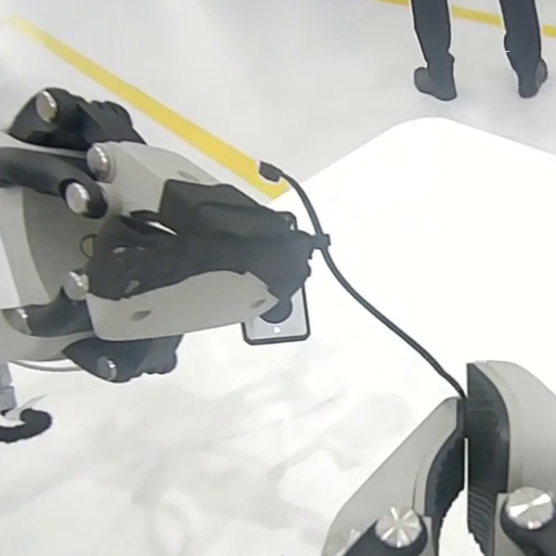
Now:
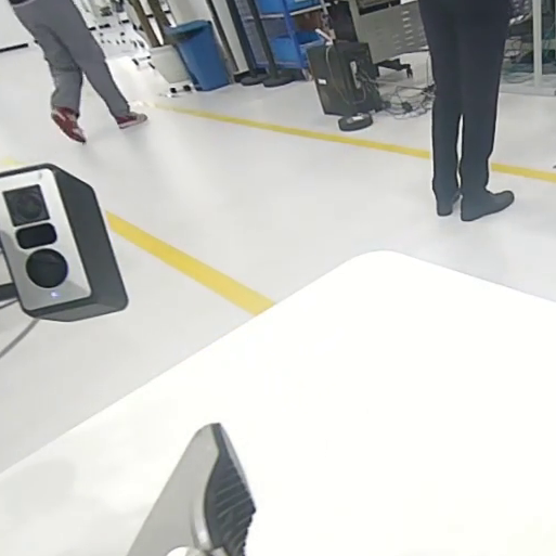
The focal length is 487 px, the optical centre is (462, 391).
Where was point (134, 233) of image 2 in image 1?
[151, 106]
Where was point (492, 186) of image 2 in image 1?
[549, 57]
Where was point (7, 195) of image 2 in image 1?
moved
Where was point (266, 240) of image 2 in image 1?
[291, 118]
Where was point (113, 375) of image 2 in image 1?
hidden
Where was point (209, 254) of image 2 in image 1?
[231, 133]
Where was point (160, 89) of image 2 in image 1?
out of view
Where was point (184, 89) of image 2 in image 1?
out of view
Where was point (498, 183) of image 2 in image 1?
out of view
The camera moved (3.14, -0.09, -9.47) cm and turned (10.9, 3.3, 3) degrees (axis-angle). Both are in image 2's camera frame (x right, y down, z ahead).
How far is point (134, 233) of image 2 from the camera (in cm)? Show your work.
Same point in image 1: (151, 106)
Lens distortion: small
Without the rotation = (151, 106) rotated by (-10.9, -3.3, -3) degrees = (127, 227)
Disparity in x = 127 - 134 = -7 px, too small to triangulate
Depth by eye ~ 258.1 cm
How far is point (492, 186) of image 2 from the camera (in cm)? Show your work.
Same point in image 1: (549, 57)
Lens distortion: small
Without the rotation = (549, 57) rotated by (-10.9, -3.3, -3) degrees = (500, 178)
Disparity in x = 500 - 492 = 8 px, too small to triangulate
Depth by eye ~ 244.1 cm
